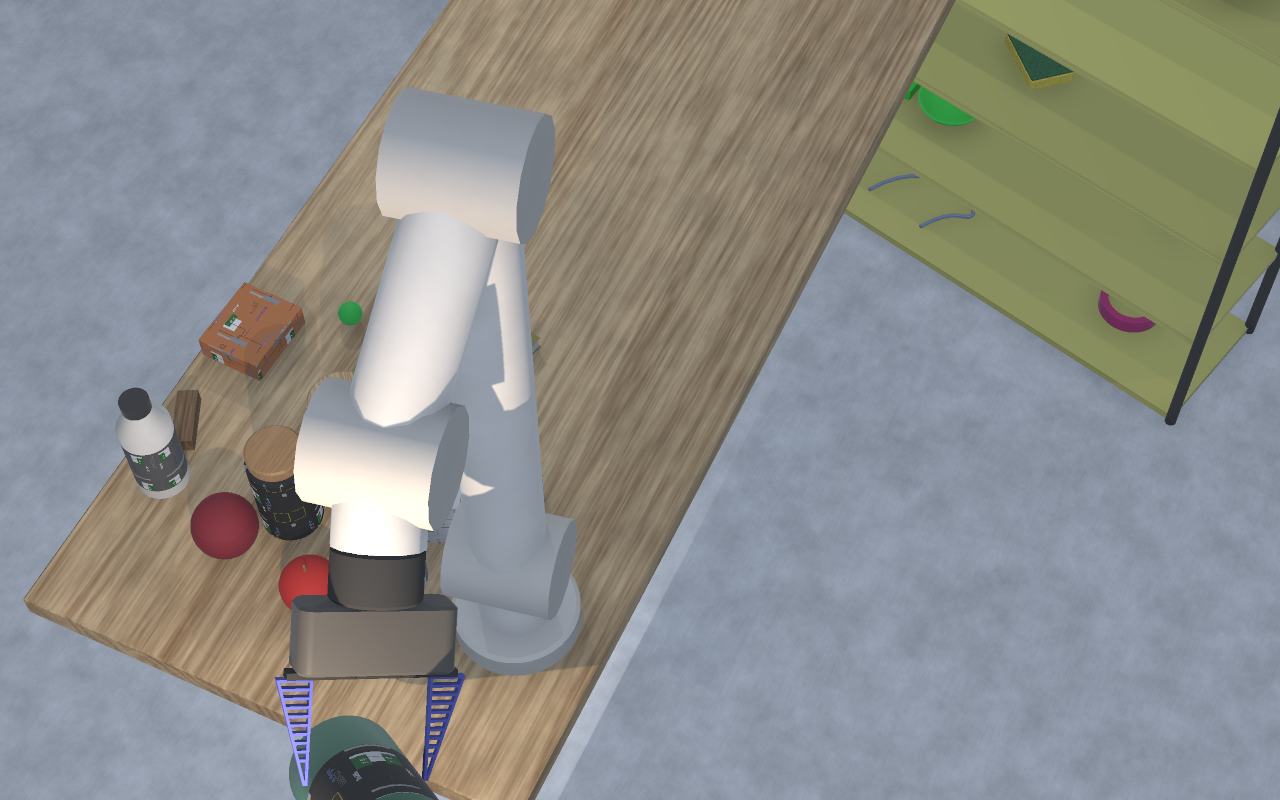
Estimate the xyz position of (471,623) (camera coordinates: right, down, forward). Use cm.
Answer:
(-16.1, 21.4, 194.7)

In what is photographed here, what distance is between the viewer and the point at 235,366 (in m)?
2.150

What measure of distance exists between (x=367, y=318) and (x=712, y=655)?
909 mm

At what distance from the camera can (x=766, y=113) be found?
2345 millimetres

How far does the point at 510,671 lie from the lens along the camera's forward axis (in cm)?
194.2

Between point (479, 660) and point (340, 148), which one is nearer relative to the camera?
point (479, 660)

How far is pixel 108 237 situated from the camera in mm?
3307

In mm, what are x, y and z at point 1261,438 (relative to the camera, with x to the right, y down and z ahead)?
(936, 58, 3062)

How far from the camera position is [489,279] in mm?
1499

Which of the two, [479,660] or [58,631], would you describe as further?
[58,631]

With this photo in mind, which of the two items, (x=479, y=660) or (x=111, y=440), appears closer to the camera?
(x=479, y=660)

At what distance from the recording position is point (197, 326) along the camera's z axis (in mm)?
3206

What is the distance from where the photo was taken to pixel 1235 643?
2873mm

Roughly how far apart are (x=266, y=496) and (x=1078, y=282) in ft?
5.435

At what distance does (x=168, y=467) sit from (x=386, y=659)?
0.611 meters

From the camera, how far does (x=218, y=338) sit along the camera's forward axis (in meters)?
2.144

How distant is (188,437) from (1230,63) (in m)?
1.472
